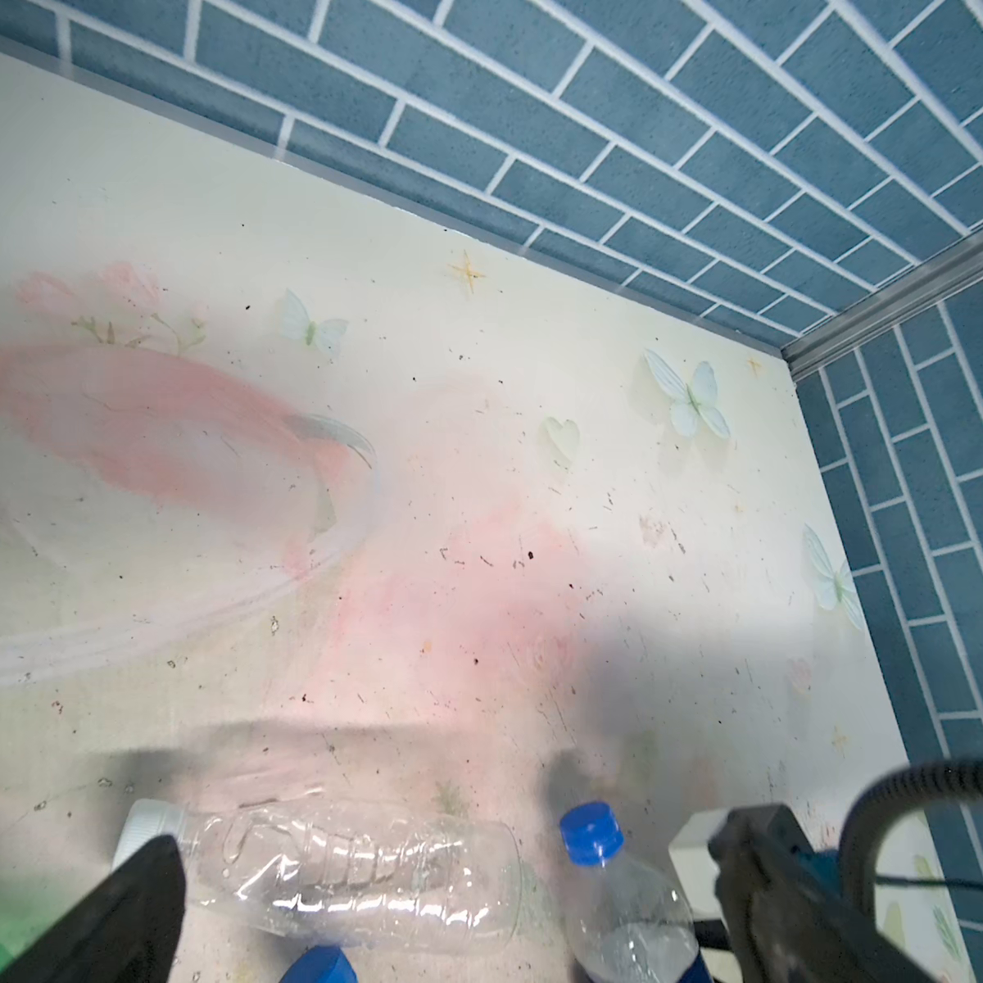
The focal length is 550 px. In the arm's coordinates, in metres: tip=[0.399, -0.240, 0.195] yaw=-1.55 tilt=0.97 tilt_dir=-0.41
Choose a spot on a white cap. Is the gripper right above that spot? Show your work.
White cap: pixel (157, 817)
Spot straight below the gripper: (224, 808)
Offset right in the picture ≈ -0.028 m
Offset up in the picture ≈ -0.001 m
Picture right, in the arm's axes = (cos(yaw), sin(yaw)) = (cos(-1.55), sin(-1.55)) = (0.021, -1.000)
Picture up, in the arm's axes = (-sin(yaw), cos(yaw)) = (1.000, 0.021)
Move = offset right × picture right + offset up × picture up = -0.028 × (0.021, -1.000) + (-0.001) × (1.000, 0.021) = (-0.002, 0.028) m
Goal = tip + move = (0.399, -0.240) + (-0.002, 0.028) = (0.397, -0.212) m
Distance to move = √((-0.002)² + 0.028²) = 0.028 m
Lined up (within 0.02 m)? 0.028 ≥ 0.02, so no
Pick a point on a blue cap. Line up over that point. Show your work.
Blue cap: pixel (589, 827)
Spot straight below the gripper: (224, 808)
Offset right in the picture ≈ 0.183 m
Offset up in the picture ≈ -0.015 m
Picture right, in the arm's axes = (cos(yaw), sin(yaw)) = (cos(-1.55), sin(-1.55)) = (0.021, -1.000)
Picture up, in the arm's axes = (-sin(yaw), cos(yaw)) = (1.000, 0.021)
Move = offset right × picture right + offset up × picture up = 0.183 × (0.021, -1.000) + (-0.015) × (1.000, 0.021) = (-0.011, -0.183) m
Goal = tip + move = (0.399, -0.240) + (-0.011, -0.183) = (0.388, -0.423) m
Distance to move = √((-0.011)² + (-0.183)²) = 0.183 m
Lined up before moving (within 0.02 m)? 0.183 ≥ 0.02, so no
